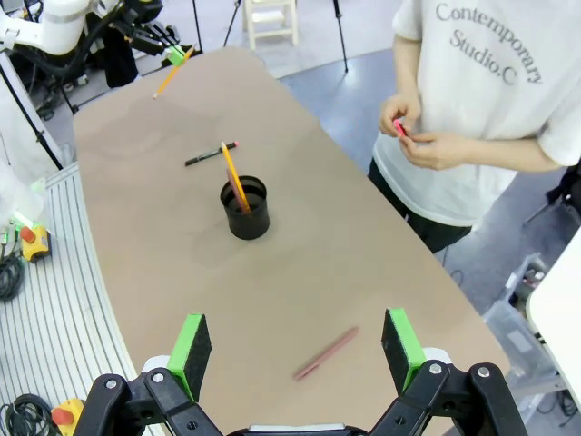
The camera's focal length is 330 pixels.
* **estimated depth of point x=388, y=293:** 58.1cm.
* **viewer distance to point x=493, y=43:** 40.7cm.
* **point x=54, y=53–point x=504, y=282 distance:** 209.9cm.
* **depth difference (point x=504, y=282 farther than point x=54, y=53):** 106.2cm.
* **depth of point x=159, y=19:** 305.1cm.
